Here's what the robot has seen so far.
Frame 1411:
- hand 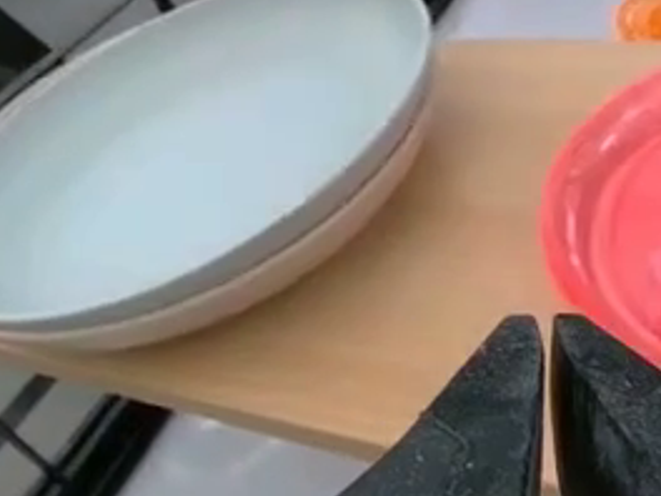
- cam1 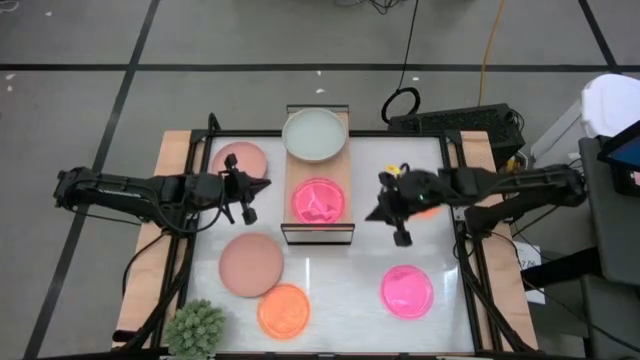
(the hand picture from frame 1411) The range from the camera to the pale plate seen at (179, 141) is 37 centimeters.
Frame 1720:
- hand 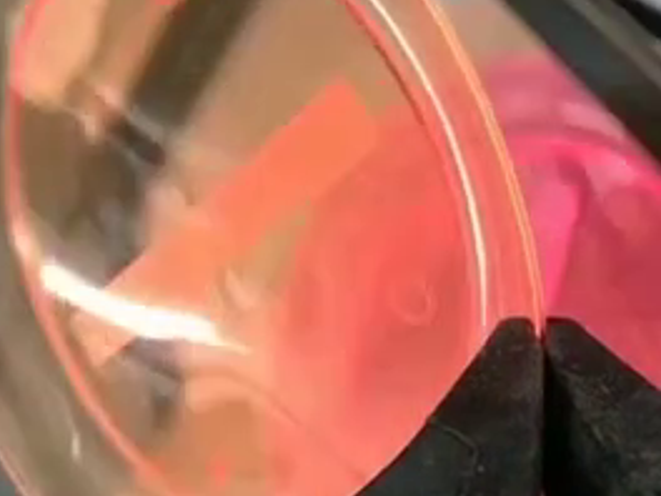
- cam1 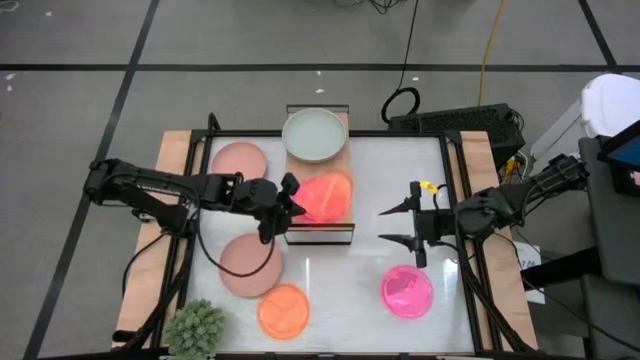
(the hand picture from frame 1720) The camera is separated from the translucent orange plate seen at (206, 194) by 18 centimeters.
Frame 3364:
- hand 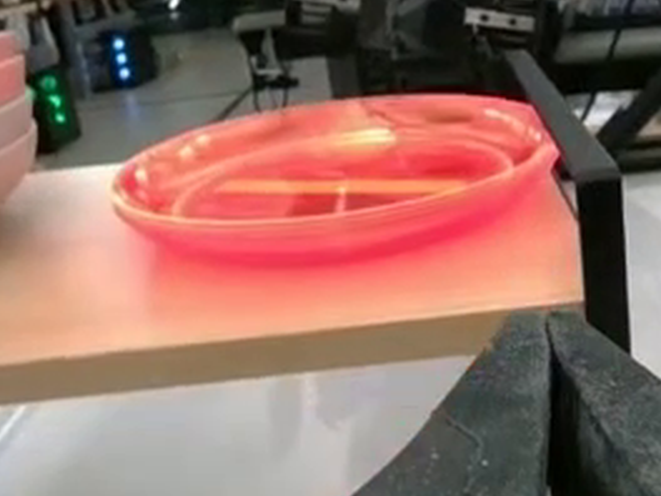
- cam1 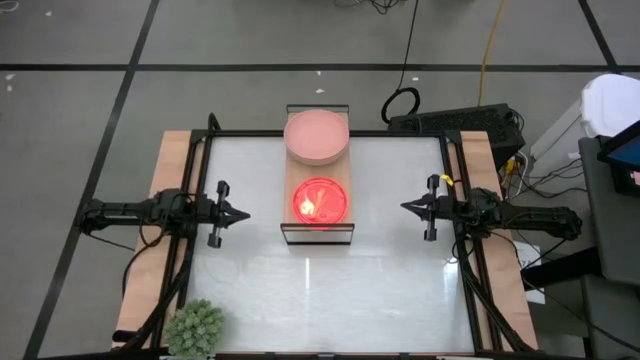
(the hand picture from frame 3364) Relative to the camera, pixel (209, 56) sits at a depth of 536 centimeters.
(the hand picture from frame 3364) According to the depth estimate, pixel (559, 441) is 9 centimeters from the camera.
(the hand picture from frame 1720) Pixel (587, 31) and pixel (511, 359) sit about 9 centimeters from each other.
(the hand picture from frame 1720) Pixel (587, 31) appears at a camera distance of 15 centimeters.
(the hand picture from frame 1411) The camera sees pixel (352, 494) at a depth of 6 centimeters.
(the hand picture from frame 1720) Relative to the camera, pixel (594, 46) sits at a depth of 15 centimeters.
